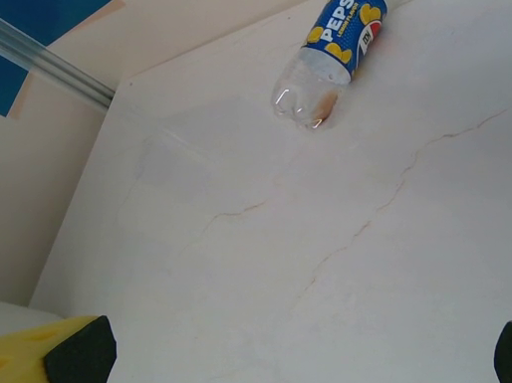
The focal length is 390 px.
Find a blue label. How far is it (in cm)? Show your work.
Pixel: (348, 25)
Endpoints: (324, 8), (372, 38)
Span in the image = √((372 - 324)² + (38 - 8)²) = 57 px
Real span ≈ 5.3 cm
Depth = focal length × real span / span in the image = 390 × 5.3 / 57 = 36.3 cm
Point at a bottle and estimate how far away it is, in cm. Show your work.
Pixel: (311, 85)
Endpoints: (317, 20), (366, 50)
Span in the image = √((366 - 317)² + (50 - 20)²) = 57 px
Real span ≈ 5.4 cm
Depth = focal length × real span / span in the image = 390 × 5.4 / 57 = 36.9 cm
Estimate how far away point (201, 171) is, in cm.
48.9
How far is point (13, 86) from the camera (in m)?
0.69
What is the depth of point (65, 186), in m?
0.75
